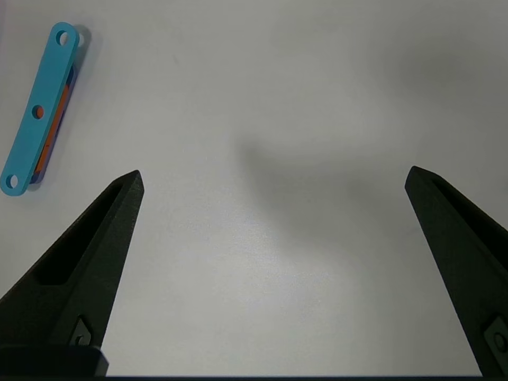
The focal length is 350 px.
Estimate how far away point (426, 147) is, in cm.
18.3
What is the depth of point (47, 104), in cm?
22.1
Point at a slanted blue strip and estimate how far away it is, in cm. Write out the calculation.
Location: (56, 64)
Edges: (10, 195), (69, 24)
Span in the image = √((69 - 10)² + (195 - 24)²) = 181 px
Physical span ≈ 11.7 cm
Distance = focal length × physical span / span in the image = 350 × 11.7 / 181 = 22.6 cm
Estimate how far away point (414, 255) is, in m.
0.185
